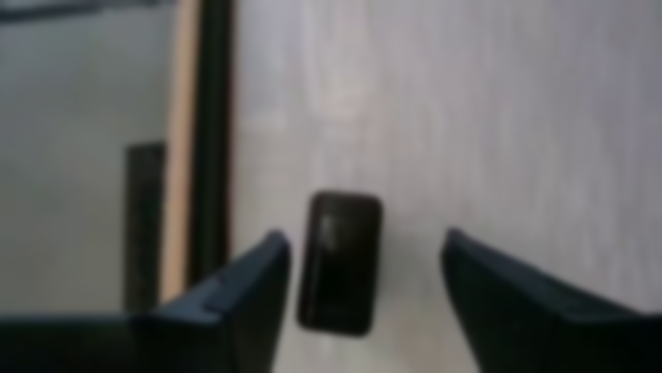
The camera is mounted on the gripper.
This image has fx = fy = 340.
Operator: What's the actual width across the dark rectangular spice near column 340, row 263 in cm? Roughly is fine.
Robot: Roughly 3 centimeters
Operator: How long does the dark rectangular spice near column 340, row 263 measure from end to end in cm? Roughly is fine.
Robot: Roughly 6 centimeters
